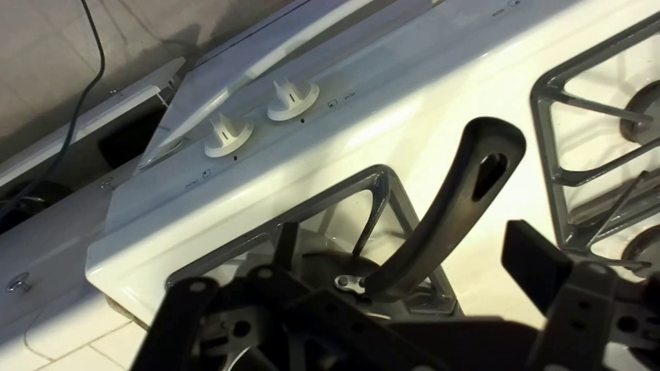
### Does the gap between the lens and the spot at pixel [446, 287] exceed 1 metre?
Nope.

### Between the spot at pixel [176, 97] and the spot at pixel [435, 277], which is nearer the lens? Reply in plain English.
The closer one is the spot at pixel [435, 277].

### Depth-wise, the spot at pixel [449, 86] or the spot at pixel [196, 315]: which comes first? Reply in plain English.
The spot at pixel [196, 315] is nearer.

